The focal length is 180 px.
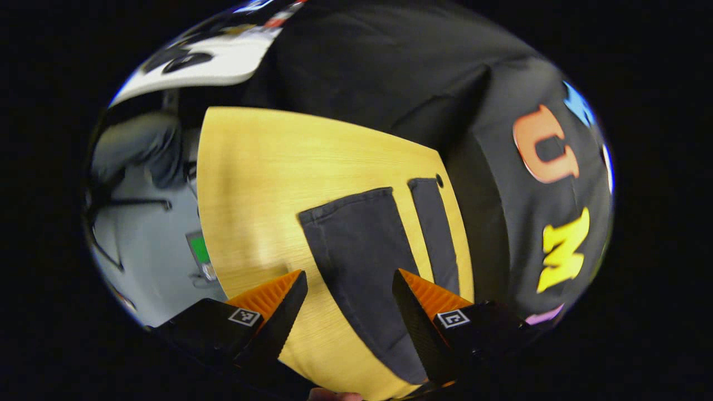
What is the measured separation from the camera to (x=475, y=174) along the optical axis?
0.619 metres

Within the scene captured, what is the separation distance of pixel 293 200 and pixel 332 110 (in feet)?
1.887

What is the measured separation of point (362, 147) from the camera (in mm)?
349

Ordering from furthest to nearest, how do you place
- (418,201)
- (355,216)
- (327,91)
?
(327,91)
(418,201)
(355,216)

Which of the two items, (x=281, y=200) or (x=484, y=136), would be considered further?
(x=484, y=136)

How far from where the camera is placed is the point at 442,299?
0.295 feet

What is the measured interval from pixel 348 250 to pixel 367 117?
24.72 inches

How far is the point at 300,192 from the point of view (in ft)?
0.770

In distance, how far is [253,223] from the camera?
0.598 feet

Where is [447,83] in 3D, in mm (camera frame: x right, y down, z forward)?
(352, -530, 464)

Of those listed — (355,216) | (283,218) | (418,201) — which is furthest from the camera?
(418,201)

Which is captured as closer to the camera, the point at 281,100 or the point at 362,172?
the point at 362,172

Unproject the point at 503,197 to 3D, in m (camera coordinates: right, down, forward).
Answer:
(0.595, -0.032, 0.540)

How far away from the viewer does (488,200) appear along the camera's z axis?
1.959 ft

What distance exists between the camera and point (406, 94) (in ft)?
1.780

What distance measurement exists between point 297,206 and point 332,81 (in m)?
0.577

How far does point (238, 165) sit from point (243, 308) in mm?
187

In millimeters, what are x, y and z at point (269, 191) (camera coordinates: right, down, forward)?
(-109, -18, 205)

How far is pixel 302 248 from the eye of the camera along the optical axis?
0.701 feet

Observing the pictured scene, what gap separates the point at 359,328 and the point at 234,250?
0.225 metres

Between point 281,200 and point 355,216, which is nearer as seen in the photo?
point 281,200

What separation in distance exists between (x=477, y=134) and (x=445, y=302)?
30.09 inches

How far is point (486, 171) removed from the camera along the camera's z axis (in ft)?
1.903
